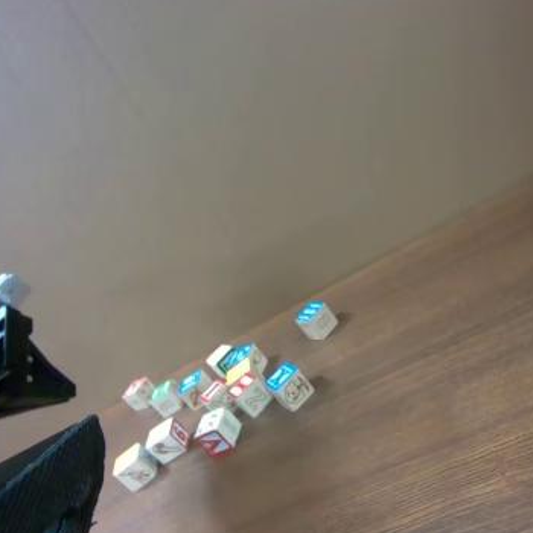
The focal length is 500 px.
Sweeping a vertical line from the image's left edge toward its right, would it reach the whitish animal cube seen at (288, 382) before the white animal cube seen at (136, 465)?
no

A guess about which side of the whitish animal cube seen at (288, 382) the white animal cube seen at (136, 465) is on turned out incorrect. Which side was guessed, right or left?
right

